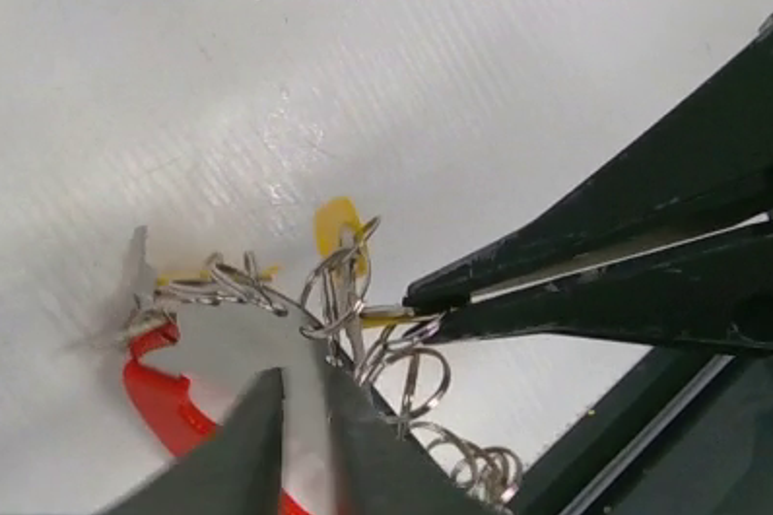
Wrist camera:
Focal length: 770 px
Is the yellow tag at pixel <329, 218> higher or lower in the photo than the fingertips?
higher
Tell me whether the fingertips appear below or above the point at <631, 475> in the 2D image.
above
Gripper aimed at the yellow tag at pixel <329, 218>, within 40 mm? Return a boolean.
false
